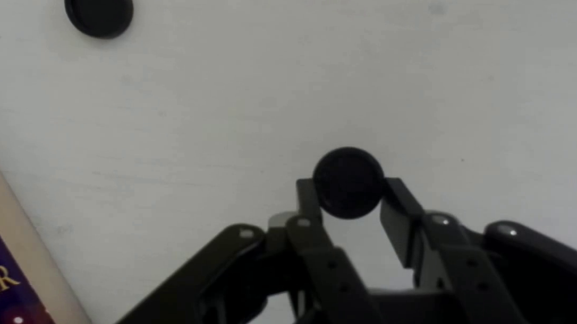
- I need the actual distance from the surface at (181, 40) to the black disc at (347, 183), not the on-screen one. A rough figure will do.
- 4 inches
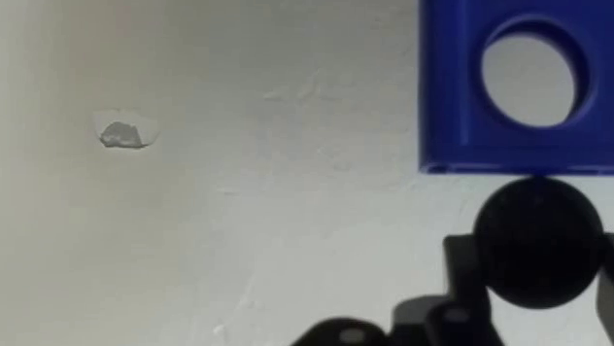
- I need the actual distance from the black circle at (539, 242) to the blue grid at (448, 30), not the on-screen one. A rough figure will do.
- 2 inches
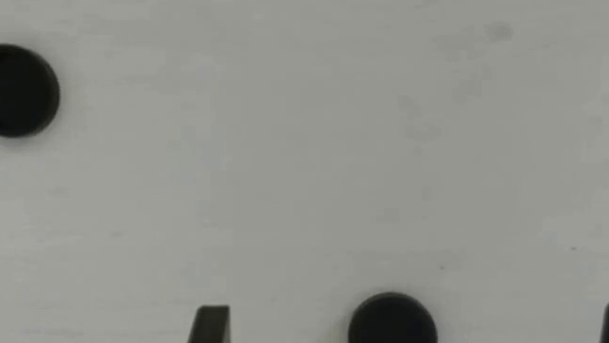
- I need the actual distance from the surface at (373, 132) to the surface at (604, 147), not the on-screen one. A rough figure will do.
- 3 inches
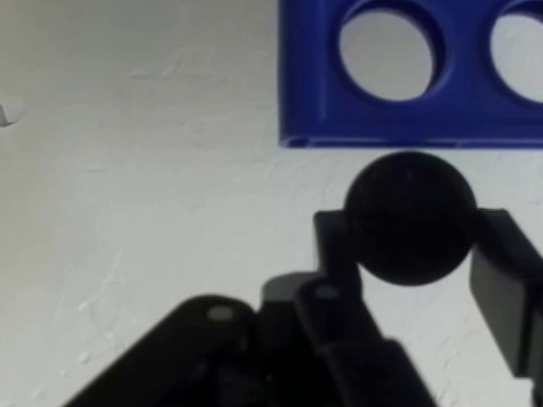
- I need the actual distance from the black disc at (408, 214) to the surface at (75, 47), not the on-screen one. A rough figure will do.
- 5 inches
